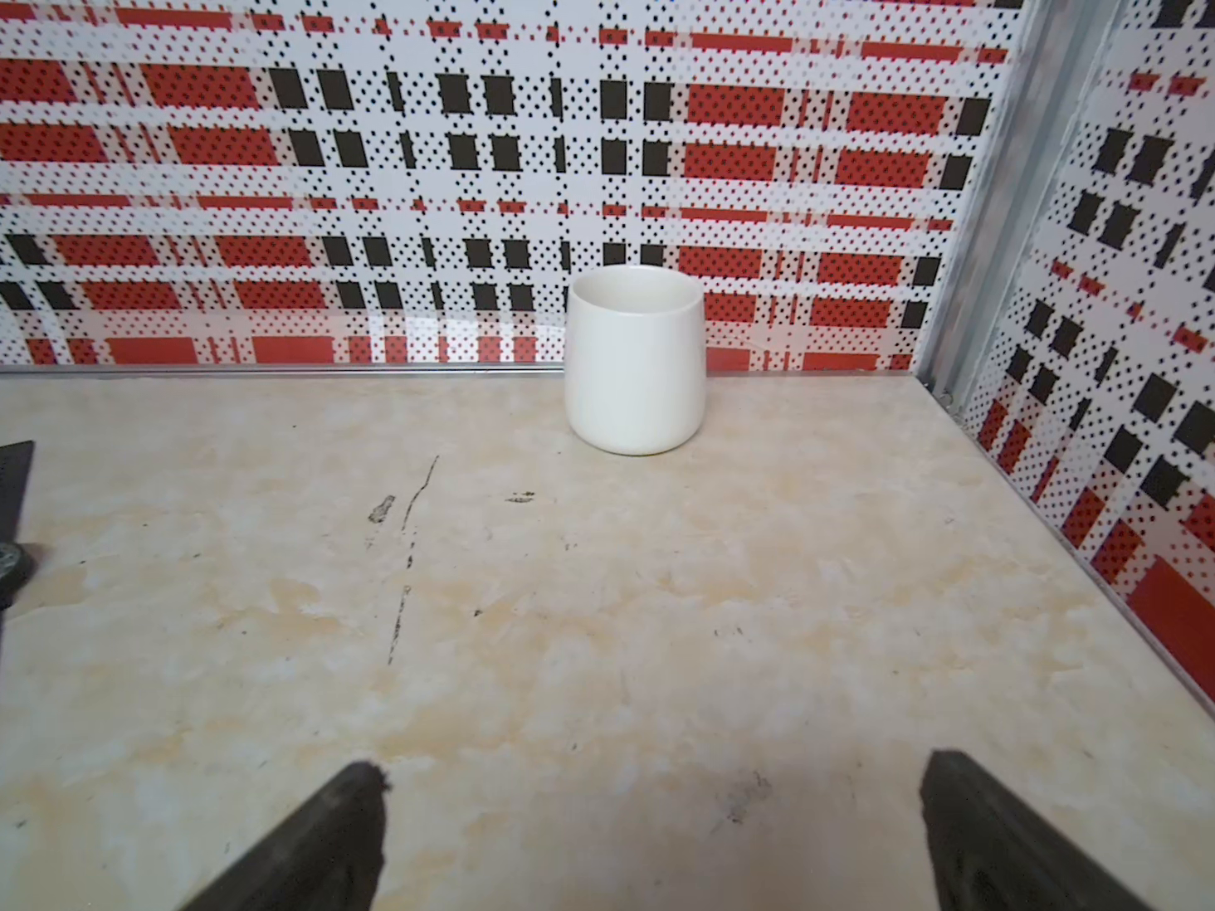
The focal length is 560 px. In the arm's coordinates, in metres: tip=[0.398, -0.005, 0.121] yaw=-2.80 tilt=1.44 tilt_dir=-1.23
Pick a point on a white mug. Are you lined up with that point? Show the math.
White mug: pixel (607, 399)
Going straight down, the gripper lands: below the image
Offset right in the image: about -0.027 m
Offset up in the image: about 0.257 m
Image right, in the arm's axes = (cos(yaw), sin(yaw)) = (cos(-2.80), sin(-2.80)) = (-0.942, -0.335)
Image up, in the arm's axes = (-sin(yaw), cos(yaw)) = (0.335, -0.942)
Move = offset right * image right + offset up * image up = -0.027 * (-0.942, -0.335) + 0.257 * (0.335, -0.942) = (0.112, -0.233) m
Goal = tip + move = (0.398, -0.005) + (0.112, -0.233) = (0.510, -0.238) m
Length of the move = sqrt(0.112^2 + (-0.233)^2) = 0.259 m
Lined up (within 0.02 m)? 0.259 >= 0.02, so no
